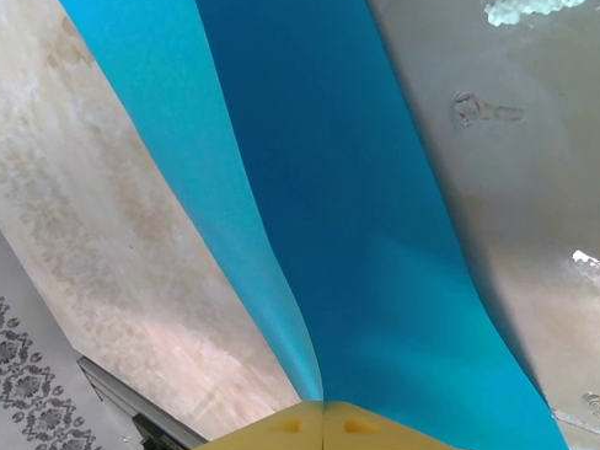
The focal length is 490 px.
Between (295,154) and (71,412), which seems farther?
(71,412)

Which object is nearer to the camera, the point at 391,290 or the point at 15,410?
the point at 391,290

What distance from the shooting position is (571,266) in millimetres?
93

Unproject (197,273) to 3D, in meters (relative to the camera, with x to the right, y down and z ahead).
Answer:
(-0.048, 0.023, 0.228)

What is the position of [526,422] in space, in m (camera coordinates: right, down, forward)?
(0.058, 0.051, 0.119)

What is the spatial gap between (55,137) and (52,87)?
41 mm

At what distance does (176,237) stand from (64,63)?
3.61 inches

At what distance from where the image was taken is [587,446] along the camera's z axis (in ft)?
0.360

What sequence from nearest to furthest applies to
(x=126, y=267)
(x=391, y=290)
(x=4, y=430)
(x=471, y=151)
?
1. (x=471, y=151)
2. (x=391, y=290)
3. (x=126, y=267)
4. (x=4, y=430)

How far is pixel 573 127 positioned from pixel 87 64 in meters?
0.189

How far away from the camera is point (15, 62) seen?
268 mm

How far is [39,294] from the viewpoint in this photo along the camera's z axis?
629mm

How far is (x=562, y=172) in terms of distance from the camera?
0.282 ft

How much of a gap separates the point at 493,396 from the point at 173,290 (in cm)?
18.3

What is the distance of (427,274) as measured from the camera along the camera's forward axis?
0.114 meters

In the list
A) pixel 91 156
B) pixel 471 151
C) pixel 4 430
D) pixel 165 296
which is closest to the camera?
pixel 471 151

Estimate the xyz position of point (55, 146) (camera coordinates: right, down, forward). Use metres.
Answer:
(-0.143, -0.046, 0.290)

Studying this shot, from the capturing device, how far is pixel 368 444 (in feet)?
0.232

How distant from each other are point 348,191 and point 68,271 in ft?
1.294

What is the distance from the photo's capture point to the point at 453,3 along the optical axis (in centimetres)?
8.7

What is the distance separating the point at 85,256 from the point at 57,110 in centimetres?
14.2

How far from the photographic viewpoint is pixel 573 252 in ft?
0.300

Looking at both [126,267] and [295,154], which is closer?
[295,154]
